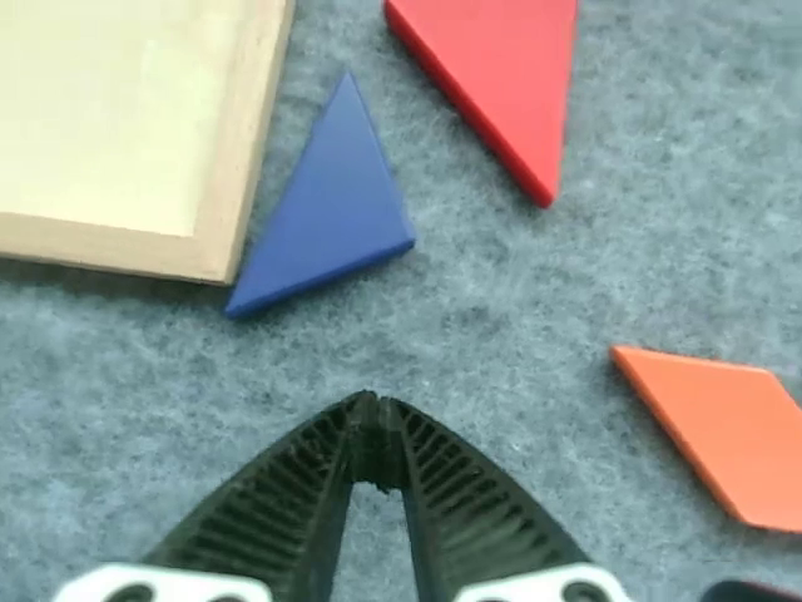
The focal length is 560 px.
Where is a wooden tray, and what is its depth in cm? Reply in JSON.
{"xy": [138, 103], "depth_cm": 14.4}
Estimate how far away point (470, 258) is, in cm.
14.3
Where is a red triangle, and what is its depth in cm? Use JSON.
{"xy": [496, 55], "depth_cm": 14.2}
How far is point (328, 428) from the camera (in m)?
0.110
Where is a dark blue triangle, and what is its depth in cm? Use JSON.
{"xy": [338, 222], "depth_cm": 13.4}
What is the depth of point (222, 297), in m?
0.140
